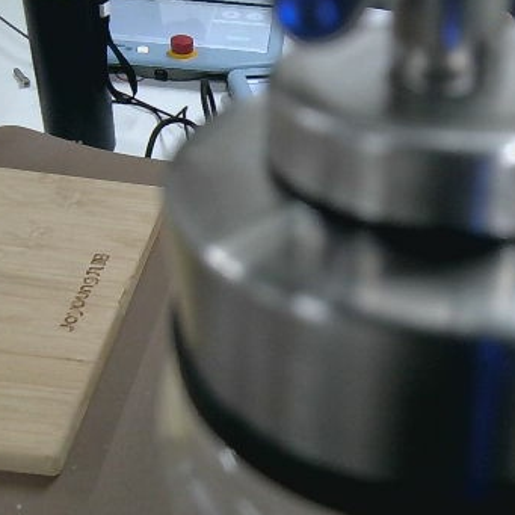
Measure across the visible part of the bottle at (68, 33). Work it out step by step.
Actual size ≈ 7.2 cm
Edges: (28, 36), (107, 32)
Size in pixels = √((107 - 28)² + (36 - 32)²) = 79 px
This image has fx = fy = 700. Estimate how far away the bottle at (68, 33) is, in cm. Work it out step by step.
Distance = focal length × actual size / size in pixels = 700 × 7.2 / 79 = 63.8 cm
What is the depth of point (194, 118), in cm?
83.3
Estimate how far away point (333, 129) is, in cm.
26.7
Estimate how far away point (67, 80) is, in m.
0.679
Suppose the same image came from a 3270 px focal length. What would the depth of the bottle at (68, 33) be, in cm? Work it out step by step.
Distance = focal length × actual size / size in pixels = 3270 × 7.2 / 79 = 298.0 cm
